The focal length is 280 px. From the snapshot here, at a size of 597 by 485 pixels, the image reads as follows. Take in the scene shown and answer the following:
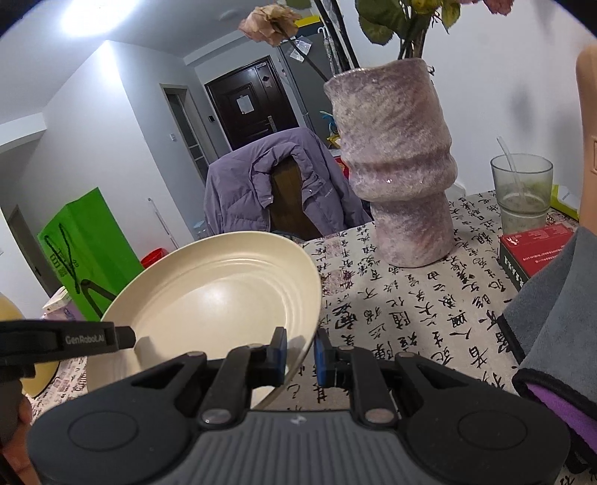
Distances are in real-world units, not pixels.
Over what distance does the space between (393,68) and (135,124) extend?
2.887 metres

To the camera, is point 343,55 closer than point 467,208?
Yes

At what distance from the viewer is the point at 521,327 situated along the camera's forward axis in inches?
6.66

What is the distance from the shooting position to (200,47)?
3186 millimetres

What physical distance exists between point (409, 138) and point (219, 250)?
0.217 metres

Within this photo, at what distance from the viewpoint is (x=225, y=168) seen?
1.022 m

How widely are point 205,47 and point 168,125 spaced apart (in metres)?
1.900

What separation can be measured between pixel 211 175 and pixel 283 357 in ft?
3.564

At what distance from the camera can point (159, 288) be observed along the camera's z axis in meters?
0.238

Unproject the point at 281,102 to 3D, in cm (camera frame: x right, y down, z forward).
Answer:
(-28.7, -275.7, 398.3)

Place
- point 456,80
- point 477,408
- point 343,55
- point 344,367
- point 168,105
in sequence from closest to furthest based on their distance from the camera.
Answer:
1. point 477,408
2. point 344,367
3. point 343,55
4. point 456,80
5. point 168,105

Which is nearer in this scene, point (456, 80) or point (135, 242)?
point (456, 80)

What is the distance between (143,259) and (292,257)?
10.402 feet

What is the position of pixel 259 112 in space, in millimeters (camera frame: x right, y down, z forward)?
(-672, -2636, 4085)

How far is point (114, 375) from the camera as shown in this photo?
0.550 feet

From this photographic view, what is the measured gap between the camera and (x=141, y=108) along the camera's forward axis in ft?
7.260

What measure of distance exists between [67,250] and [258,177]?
0.747 metres

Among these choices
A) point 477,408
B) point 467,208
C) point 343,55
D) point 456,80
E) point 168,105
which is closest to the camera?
point 477,408

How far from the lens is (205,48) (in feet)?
10.526

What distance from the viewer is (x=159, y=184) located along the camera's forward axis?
2495 millimetres

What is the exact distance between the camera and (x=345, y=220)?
106.5 cm

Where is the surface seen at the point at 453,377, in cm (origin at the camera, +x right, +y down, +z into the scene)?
(4.6, 3.2, 6.9)

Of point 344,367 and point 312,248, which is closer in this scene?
point 344,367
